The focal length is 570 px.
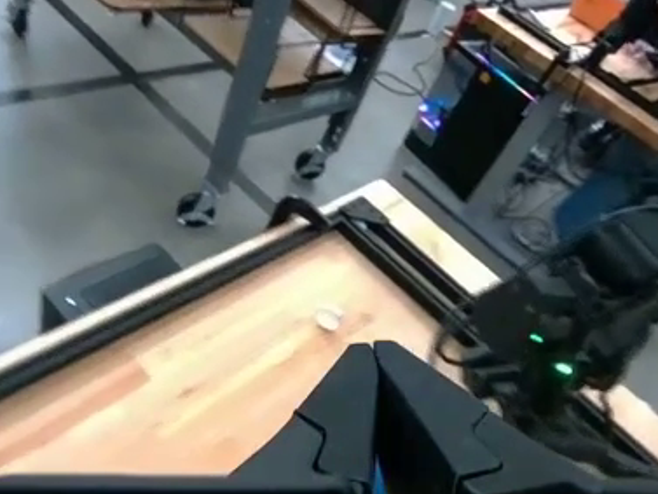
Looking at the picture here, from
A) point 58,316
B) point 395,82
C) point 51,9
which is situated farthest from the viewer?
point 395,82

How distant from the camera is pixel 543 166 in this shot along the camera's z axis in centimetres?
309.6

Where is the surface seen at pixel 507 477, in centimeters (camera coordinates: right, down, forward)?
(1.8, 2.4, 5.7)

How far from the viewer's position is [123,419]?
0.53 m

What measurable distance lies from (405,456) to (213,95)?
8.481ft

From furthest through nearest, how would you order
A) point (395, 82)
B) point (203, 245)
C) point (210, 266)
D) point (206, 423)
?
1. point (395, 82)
2. point (203, 245)
3. point (210, 266)
4. point (206, 423)

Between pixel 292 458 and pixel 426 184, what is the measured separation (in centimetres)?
266.2

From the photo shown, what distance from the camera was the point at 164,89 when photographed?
240.4 centimetres

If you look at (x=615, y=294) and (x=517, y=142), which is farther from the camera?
(x=517, y=142)

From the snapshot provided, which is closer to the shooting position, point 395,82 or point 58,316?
point 58,316

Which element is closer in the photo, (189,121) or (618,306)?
(618,306)

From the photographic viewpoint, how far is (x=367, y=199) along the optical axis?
89.8 cm

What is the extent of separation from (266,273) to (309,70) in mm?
1334

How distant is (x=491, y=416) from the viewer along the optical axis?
0.07 metres

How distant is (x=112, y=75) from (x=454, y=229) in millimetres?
1577

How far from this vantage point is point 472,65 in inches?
99.02

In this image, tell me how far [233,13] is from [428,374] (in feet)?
7.18

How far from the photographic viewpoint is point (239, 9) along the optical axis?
2.11m

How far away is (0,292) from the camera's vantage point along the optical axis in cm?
145.8

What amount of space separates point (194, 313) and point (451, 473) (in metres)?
0.61

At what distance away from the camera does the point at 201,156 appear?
2181mm

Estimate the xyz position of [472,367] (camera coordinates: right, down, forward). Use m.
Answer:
(0.138, 0.117, 0.542)

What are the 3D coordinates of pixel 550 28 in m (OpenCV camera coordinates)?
(0.851, -0.838, 2.202)
